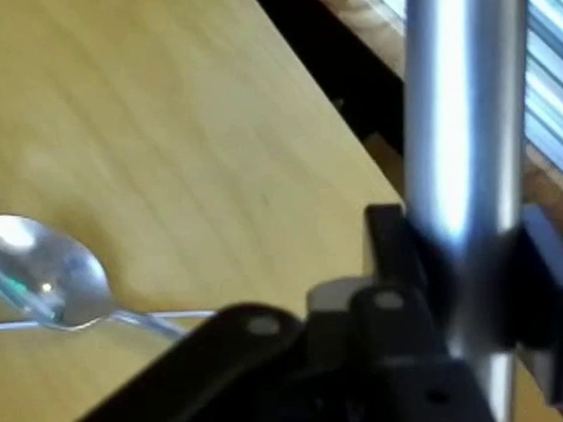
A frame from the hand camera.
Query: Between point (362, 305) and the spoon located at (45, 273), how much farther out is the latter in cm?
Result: 23.4
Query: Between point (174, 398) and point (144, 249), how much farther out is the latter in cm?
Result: 30.0
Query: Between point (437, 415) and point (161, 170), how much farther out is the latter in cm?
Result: 33.4
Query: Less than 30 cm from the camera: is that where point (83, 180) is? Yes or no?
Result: No.
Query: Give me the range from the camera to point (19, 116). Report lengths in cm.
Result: 40.9
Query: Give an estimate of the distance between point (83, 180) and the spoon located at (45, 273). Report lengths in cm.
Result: 6.1
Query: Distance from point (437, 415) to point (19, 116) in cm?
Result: 35.0
